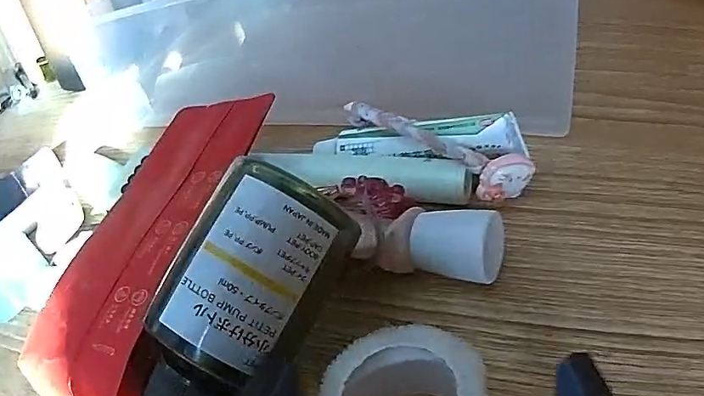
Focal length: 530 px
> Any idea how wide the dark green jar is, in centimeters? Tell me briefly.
3.7 centimetres or so.
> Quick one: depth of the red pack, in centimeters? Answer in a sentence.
It's 12.5 centimetres away.
